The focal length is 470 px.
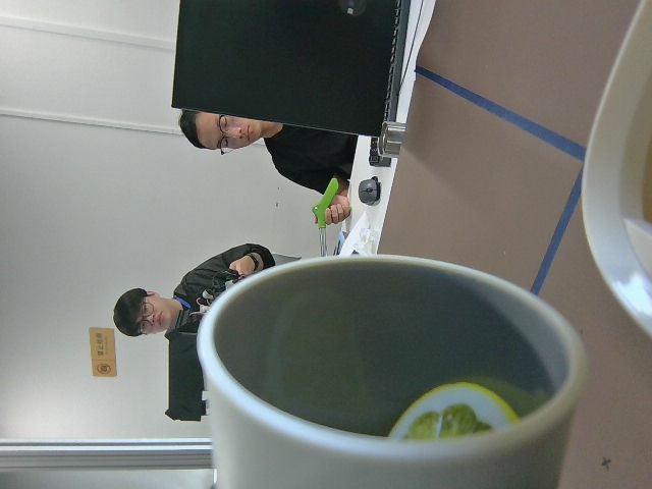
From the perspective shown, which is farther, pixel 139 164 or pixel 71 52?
pixel 139 164

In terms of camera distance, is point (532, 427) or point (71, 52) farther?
point (71, 52)

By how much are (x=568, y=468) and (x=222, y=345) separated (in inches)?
12.87

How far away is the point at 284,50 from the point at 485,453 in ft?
2.31

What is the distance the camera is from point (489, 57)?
492 mm

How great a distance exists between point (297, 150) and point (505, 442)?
162.3cm

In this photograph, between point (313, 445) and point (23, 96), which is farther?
point (23, 96)

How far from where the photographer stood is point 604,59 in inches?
13.08

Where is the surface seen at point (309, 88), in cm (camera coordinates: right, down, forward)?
(-2.8, -23.5, 71.6)

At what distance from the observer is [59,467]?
3.012ft

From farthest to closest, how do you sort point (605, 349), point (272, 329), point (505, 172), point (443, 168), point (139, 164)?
1. point (139, 164)
2. point (443, 168)
3. point (505, 172)
4. point (605, 349)
5. point (272, 329)

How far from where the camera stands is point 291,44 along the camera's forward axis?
2.306 feet

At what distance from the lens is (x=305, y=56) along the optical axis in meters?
0.71

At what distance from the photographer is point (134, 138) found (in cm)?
253.2

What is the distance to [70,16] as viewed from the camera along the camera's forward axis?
2255mm

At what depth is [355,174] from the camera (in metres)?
1.45

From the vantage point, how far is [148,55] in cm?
237.2

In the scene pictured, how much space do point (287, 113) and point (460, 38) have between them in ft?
0.89

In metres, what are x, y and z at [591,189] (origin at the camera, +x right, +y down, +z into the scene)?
(0.083, -0.017, 0.149)

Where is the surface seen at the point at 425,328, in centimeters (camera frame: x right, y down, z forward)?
(3.0, 2.6, 14.2)

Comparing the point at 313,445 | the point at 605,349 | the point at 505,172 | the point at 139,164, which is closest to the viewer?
the point at 313,445

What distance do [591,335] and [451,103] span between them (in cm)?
34.2

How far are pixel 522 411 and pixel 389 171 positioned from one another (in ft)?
3.33
